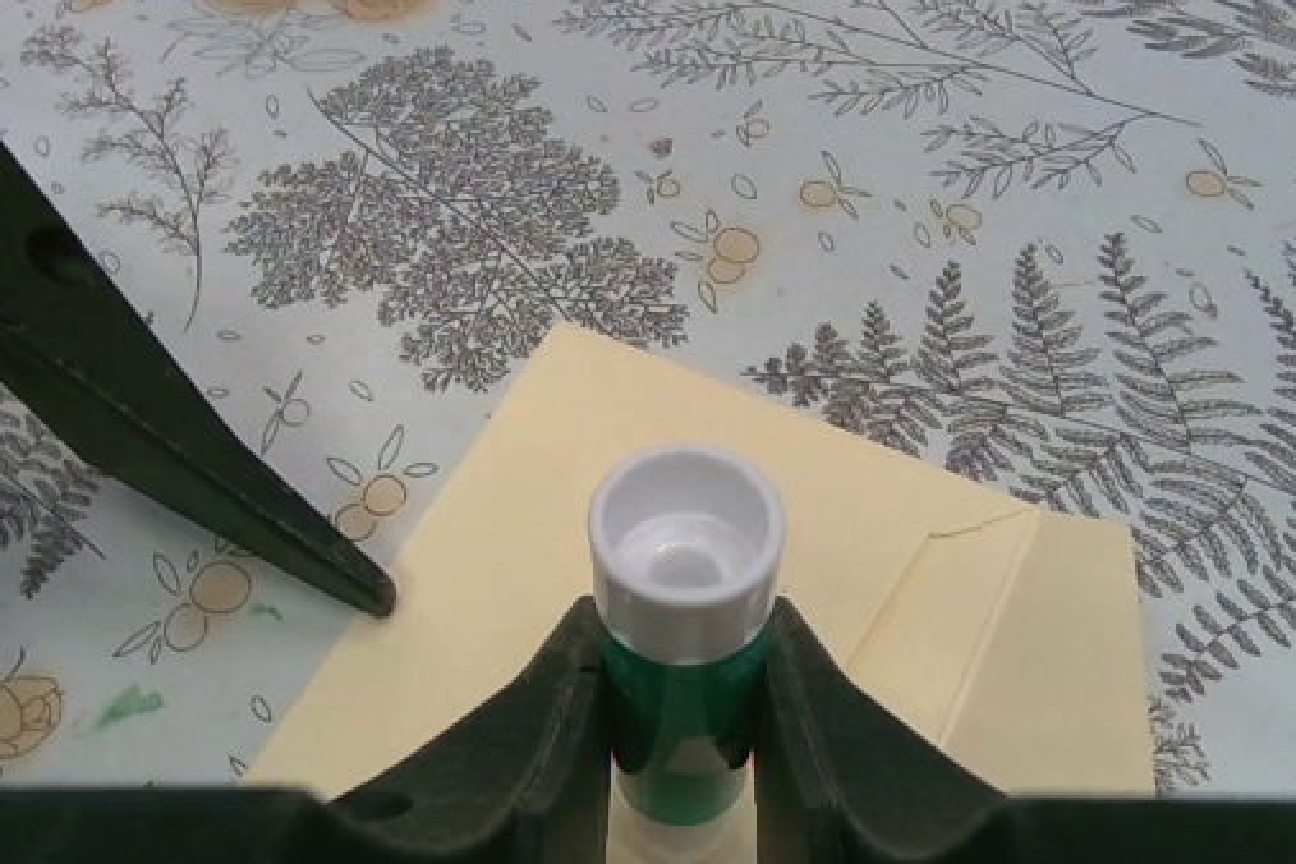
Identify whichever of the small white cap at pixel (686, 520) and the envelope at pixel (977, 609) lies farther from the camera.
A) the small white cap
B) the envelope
B
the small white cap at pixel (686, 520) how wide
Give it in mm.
18mm.
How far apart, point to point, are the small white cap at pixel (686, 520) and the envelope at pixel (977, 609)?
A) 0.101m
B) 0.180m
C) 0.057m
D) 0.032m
A
